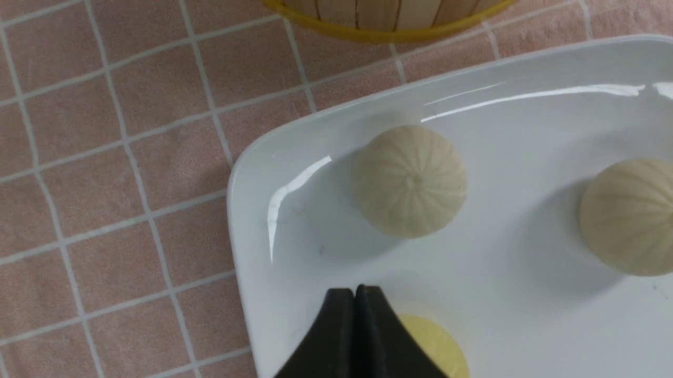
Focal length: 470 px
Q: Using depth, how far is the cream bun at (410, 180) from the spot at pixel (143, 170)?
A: 143 millimetres
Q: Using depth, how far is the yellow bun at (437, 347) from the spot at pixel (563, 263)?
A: 85 millimetres
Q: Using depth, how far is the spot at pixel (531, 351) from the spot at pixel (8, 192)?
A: 282 millimetres
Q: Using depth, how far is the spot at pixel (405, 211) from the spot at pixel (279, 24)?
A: 122 millimetres
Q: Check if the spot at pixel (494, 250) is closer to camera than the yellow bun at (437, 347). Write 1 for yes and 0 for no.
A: 0
